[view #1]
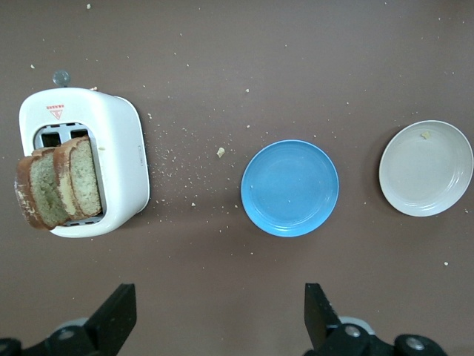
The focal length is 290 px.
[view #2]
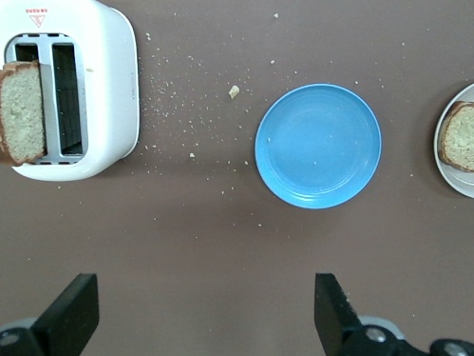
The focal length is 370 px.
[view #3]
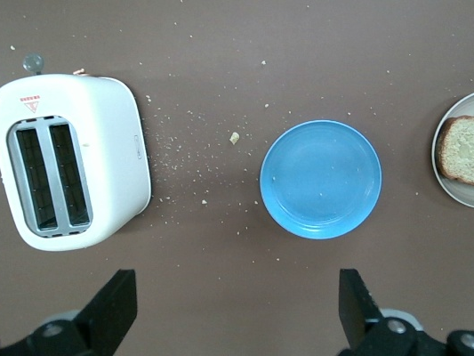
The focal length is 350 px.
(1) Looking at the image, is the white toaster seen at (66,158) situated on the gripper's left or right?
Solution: Left, as far as I can tell.
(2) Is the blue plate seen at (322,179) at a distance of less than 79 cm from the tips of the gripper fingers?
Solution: Yes
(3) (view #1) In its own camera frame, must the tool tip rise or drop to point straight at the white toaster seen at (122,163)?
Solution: Go up to aim at the white toaster seen at (122,163).
